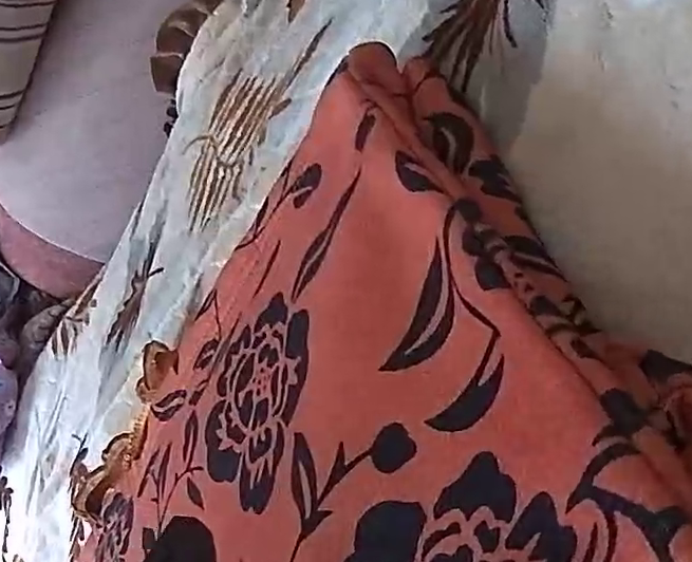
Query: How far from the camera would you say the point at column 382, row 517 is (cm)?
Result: 13.2
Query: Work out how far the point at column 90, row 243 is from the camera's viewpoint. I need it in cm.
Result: 68.4
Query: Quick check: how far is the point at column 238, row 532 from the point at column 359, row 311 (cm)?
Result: 8.2
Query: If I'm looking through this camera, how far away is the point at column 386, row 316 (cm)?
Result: 15.6
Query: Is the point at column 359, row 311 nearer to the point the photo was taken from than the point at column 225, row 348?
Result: Yep
